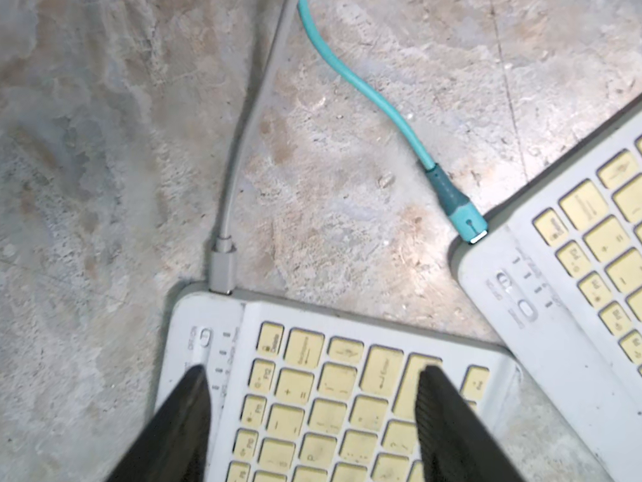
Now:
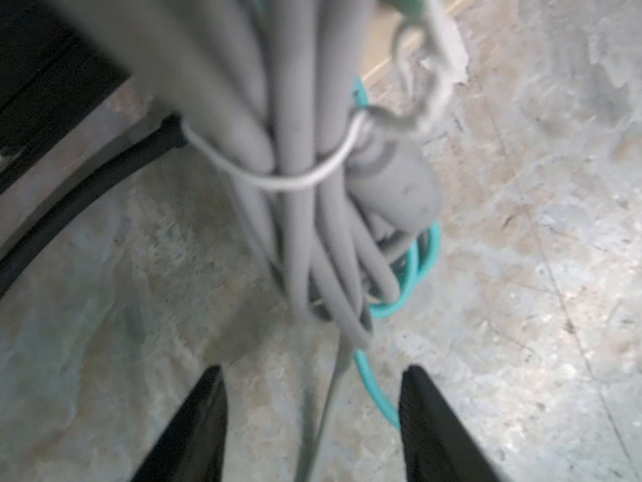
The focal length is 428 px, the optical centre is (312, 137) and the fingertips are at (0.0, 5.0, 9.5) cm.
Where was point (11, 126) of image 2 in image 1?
out of view
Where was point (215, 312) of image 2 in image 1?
out of view
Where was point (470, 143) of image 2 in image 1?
out of view
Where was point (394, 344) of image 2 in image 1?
[334, 12]
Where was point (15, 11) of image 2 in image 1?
out of view
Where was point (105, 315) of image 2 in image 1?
out of view
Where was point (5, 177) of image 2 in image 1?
out of view
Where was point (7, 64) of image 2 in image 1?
out of view
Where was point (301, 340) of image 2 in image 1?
out of view
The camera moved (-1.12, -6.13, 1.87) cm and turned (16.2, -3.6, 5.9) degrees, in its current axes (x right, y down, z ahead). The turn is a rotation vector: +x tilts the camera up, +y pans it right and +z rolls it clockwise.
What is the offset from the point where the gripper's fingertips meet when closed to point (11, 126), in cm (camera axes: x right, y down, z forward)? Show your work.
Match in image 1: out of view, so can't triangulate
Estimated depth ≈ 10.6 cm
Right of the camera = (x − centre x) × depth / focal length = (11 − 312) × 10.6 / 428 = -7.5 cm
Down from the camera = (y − centre y) × depth / focal length = (126 − 137) × 10.6 / 428 = -0.3 cm
Offset = (right, down, depth) − fingertips = (-7.5, -0.3, 10.6) − (0.0, 5.0, 9.5) = (-7.5, -5.3, 1.1) cm
Between the fingers? no
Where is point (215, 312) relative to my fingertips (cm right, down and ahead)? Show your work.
Match in image 1: out of view, so can't triangulate
Estimated depth ≈ 13.9 cm
Right of the camera ≈ -3.2 cm
Down from the camera ≈ 5.3 cm
Offset = (right, down, depth) − fingertips = (-3.2, 5.3, 13.9) − (0.0, 5.0, 9.5) = (-3.2, 0.3, 4.4) cm
Between the fingers? no
